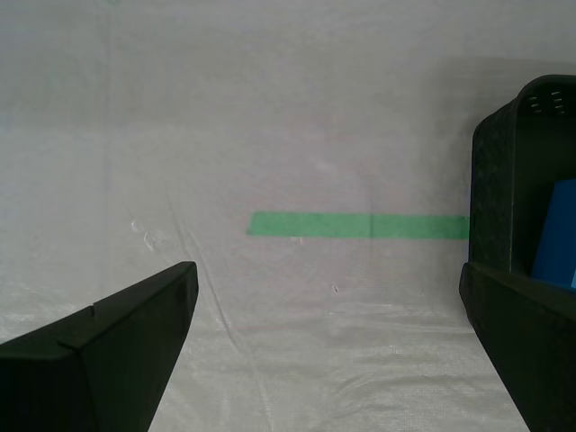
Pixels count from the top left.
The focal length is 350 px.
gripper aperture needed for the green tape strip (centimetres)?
1.9

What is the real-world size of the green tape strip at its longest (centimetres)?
17.3

